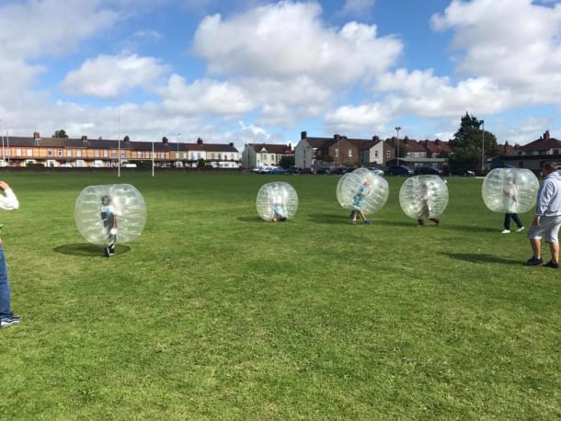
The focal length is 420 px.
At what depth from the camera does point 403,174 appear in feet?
223

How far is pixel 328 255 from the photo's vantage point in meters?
9.44

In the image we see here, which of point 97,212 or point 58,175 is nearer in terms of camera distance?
point 97,212

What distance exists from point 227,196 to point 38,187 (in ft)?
55.6

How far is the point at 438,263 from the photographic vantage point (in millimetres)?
8664

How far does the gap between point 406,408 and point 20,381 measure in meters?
3.56

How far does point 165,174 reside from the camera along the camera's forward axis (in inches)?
2911

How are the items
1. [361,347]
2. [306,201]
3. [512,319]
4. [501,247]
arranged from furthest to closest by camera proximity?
[306,201]
[501,247]
[512,319]
[361,347]

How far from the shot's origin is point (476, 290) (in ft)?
22.3

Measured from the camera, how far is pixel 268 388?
3898mm

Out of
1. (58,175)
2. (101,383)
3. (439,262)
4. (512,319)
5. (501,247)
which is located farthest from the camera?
(58,175)

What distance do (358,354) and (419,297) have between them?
2.29m

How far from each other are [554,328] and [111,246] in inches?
322

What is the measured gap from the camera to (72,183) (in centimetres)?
4072

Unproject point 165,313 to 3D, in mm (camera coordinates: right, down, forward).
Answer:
(-1580, 1416, 5750)

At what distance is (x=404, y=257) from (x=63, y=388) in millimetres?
7070

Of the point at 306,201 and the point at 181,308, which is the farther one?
the point at 306,201

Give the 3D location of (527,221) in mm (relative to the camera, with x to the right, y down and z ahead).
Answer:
(8933, 383, 15195)

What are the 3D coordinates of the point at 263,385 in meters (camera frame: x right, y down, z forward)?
(-0.16, 1.65, 3.95)

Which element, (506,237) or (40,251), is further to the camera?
(506,237)

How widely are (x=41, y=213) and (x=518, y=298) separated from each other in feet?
54.6

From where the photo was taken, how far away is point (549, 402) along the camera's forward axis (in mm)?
3699

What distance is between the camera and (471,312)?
5.81 metres
